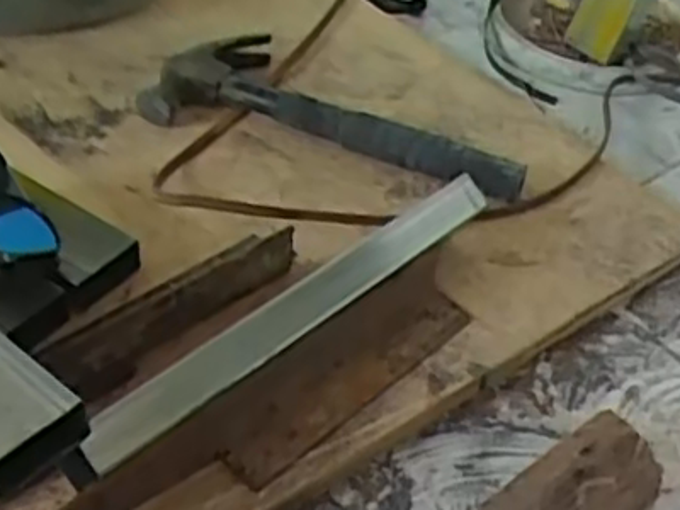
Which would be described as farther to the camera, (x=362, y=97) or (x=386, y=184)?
(x=362, y=97)

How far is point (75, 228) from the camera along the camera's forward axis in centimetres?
59.0

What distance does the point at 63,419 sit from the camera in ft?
1.397

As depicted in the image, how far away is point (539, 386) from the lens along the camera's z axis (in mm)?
580

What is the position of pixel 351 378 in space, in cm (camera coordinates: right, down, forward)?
(0.6, 7.2, 55.8)

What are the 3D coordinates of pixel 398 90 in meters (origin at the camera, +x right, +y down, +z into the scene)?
(0.048, -0.134, 0.785)

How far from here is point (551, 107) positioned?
32.10 inches

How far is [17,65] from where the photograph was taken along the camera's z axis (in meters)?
0.766

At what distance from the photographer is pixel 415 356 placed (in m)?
0.566

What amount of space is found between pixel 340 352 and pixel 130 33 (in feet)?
1.352

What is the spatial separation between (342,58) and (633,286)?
0.326 meters

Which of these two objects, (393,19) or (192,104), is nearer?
(192,104)

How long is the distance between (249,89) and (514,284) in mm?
262

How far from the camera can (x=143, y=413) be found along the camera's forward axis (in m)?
0.460

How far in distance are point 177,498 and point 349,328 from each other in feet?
0.443

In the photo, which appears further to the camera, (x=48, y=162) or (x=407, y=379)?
(x=48, y=162)

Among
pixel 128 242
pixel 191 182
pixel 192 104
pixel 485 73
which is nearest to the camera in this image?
pixel 128 242

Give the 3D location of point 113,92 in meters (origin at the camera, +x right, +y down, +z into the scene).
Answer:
(-0.181, -0.130, 0.773)

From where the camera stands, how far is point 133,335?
0.537 m

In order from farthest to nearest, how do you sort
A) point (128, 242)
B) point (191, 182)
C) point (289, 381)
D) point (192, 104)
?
1. point (192, 104)
2. point (191, 182)
3. point (128, 242)
4. point (289, 381)

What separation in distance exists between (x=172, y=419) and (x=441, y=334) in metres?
0.183

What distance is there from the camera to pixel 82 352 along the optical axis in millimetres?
527

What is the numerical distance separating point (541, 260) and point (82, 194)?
31.4 centimetres
